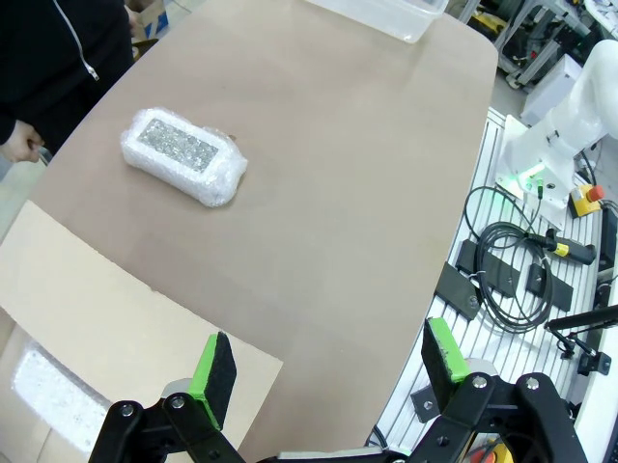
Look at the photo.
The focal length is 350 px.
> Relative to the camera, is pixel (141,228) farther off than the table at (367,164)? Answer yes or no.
No.
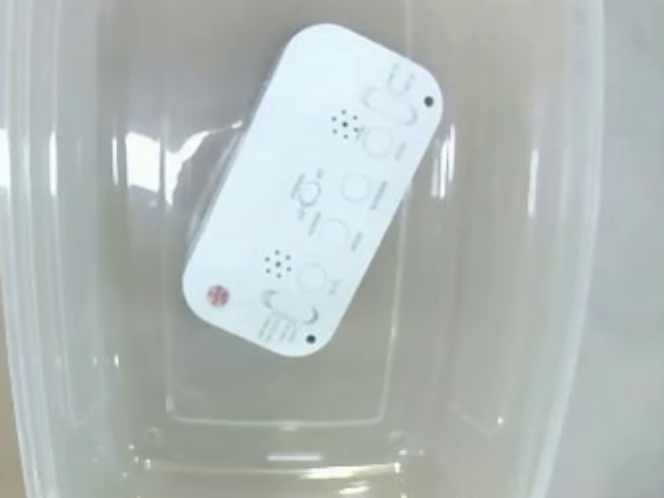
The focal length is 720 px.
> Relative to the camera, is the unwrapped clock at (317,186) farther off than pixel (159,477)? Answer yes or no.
No.
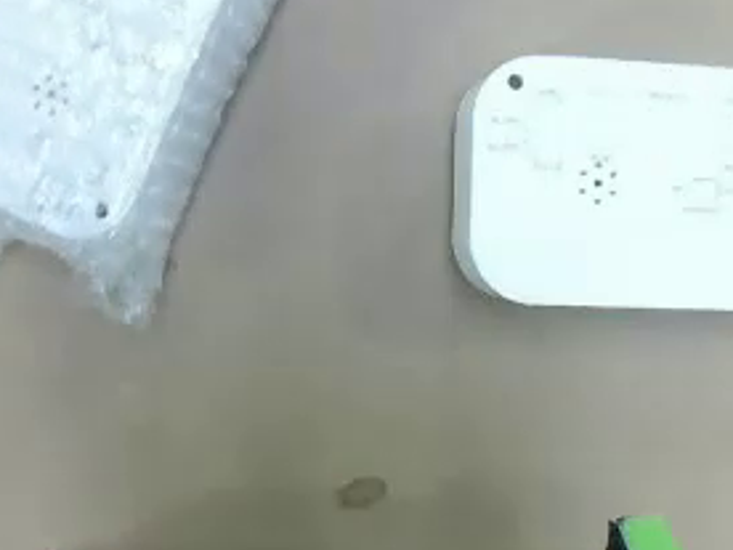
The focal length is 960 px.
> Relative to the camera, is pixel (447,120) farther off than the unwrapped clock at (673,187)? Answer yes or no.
Yes.
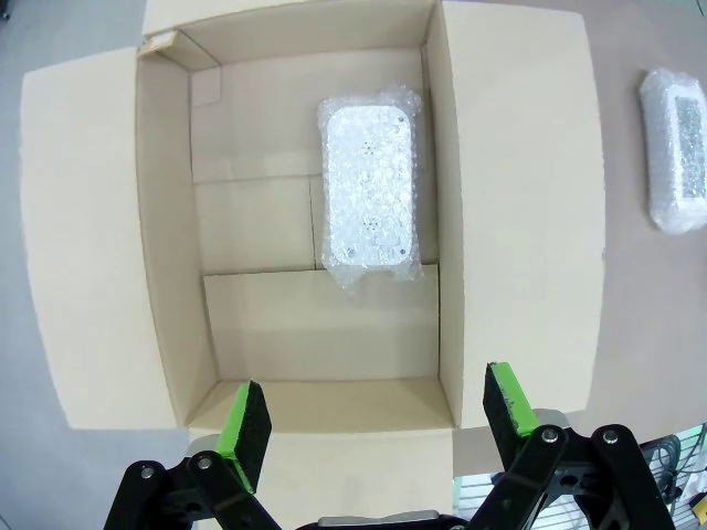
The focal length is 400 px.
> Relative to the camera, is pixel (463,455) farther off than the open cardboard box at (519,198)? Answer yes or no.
Yes.
